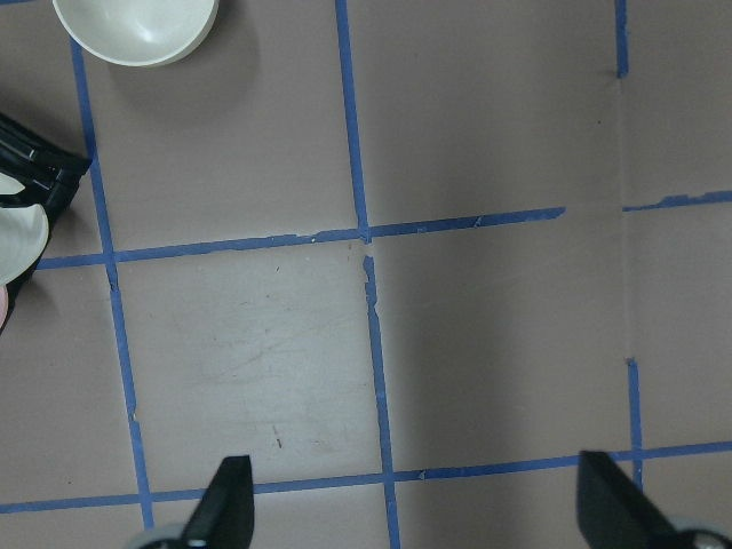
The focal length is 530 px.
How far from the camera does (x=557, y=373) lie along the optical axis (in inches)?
19.77

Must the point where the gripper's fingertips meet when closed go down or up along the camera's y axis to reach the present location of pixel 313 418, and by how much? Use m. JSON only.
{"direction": "down", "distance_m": 0.079}

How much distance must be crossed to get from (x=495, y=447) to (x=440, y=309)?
0.479ft

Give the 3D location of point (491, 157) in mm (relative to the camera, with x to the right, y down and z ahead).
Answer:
(111, -108, 481)

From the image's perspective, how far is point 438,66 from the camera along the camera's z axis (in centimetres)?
47.3

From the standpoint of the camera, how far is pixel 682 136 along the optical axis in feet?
1.56

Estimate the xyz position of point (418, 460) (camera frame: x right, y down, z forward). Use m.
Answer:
(0.047, 0.178, 0.514)

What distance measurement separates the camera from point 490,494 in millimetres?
517

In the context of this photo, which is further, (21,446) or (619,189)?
(21,446)

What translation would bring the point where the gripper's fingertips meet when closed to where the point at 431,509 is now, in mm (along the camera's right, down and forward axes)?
(49, 171, 359)

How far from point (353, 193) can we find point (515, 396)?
24.5 cm

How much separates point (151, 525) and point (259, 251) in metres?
0.30

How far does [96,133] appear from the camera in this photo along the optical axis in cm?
48.4

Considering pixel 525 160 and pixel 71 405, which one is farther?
pixel 71 405

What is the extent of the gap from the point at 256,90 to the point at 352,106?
88mm

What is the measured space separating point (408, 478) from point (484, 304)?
0.607 feet

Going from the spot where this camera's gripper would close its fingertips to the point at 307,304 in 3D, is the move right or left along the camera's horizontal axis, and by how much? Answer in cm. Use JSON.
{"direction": "left", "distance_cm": 7.1}

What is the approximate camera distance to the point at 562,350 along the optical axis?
49.9 cm

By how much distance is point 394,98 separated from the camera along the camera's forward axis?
0.48 m

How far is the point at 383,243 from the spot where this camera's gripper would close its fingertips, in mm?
343

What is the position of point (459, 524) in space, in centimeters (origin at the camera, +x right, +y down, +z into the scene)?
(8.9, 24.4, 52.1)

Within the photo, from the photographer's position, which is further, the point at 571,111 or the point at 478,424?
the point at 478,424

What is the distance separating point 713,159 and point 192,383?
524 millimetres

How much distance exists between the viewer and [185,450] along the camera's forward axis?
517mm

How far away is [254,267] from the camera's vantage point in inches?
19.51
